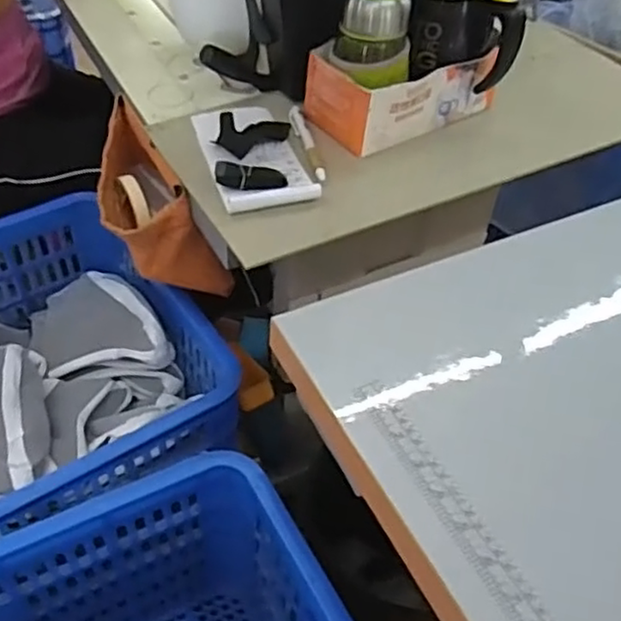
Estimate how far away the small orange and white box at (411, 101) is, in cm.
71.1
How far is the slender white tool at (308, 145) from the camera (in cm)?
69.1
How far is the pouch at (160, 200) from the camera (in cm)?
77.1
